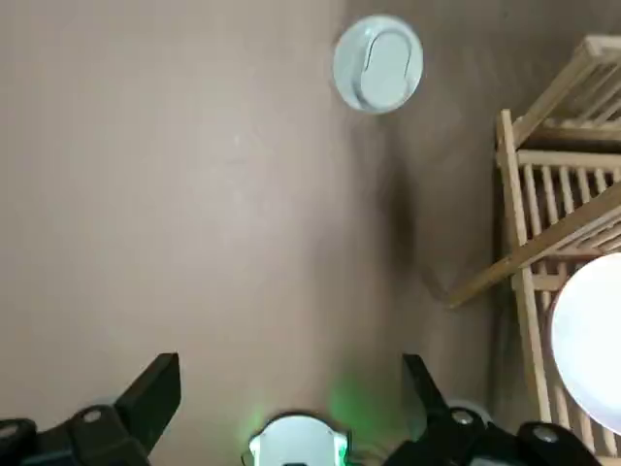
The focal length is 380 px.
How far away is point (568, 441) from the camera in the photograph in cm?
8.7

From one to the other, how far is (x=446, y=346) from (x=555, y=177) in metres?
0.32

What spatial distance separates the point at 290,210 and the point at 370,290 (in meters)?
0.18

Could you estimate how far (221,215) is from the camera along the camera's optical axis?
538 mm

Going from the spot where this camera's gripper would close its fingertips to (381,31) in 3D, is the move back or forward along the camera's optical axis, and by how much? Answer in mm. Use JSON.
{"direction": "forward", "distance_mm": 64}

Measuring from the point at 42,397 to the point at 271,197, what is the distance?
0.59m

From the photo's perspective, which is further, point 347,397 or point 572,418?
point 347,397

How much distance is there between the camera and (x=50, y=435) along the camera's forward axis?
9.8cm

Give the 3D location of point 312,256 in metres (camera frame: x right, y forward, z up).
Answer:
(0.001, 0.569, -0.028)

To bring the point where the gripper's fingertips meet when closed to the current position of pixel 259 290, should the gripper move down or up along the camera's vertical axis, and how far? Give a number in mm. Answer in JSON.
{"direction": "down", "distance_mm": 32}

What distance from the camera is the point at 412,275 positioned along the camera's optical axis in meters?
0.58

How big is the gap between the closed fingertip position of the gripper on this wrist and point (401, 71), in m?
0.18

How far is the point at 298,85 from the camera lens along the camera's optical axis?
46.2 cm

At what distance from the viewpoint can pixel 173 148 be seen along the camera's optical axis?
496 millimetres

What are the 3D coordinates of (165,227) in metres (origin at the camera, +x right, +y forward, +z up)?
(-0.213, 0.546, 0.016)

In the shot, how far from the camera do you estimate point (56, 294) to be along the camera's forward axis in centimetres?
59.4

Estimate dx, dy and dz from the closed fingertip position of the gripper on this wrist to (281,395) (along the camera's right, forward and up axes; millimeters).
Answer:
(-47, 532, -238)

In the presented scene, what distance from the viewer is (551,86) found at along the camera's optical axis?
15.38 inches

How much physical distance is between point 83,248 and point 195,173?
216 mm

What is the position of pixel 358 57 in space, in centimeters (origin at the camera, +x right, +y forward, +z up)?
(2.9, 23.2, 11.2)

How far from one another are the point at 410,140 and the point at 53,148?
471 millimetres

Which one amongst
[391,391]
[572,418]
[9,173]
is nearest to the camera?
[572,418]

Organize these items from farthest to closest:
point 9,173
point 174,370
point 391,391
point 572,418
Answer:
point 391,391 > point 9,173 > point 572,418 > point 174,370

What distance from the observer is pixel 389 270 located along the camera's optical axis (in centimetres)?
57.9

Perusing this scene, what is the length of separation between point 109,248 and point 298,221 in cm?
28.7

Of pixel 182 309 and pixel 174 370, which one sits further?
pixel 182 309

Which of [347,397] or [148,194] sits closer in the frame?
[148,194]
